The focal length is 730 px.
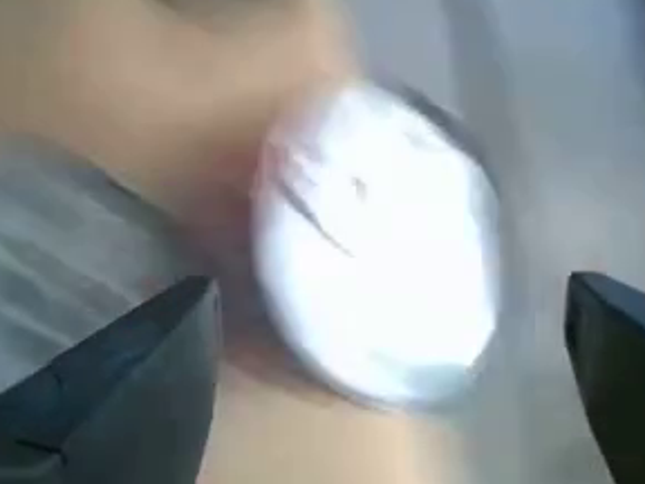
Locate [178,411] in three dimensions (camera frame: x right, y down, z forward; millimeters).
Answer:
(-17, 20, 88)

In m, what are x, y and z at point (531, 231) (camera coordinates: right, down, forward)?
(0.514, -0.027, 1.783)

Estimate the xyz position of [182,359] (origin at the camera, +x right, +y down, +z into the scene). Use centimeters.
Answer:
(-1.6, 1.4, 8.7)

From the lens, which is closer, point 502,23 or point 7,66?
point 7,66

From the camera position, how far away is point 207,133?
0.740ft

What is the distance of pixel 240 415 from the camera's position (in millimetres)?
230

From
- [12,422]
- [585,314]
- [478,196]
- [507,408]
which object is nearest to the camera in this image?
[12,422]

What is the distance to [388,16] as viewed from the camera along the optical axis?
1.52 m

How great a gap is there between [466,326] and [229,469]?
0.279 ft

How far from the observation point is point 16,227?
158mm

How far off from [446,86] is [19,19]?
1506 mm

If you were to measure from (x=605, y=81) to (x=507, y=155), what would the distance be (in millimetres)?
581

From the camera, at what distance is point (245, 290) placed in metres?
0.19

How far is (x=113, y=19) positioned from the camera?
8.18 inches

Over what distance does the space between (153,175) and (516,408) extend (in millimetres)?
1602

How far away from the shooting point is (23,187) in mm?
160

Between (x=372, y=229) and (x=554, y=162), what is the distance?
1813 millimetres

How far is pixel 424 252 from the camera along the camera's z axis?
193mm

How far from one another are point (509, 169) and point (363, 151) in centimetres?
164.0

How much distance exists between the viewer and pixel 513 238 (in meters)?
1.73

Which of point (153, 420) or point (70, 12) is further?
point (70, 12)

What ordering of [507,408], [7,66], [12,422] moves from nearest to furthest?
[12,422] < [7,66] < [507,408]

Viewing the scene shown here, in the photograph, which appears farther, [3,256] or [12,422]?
[3,256]
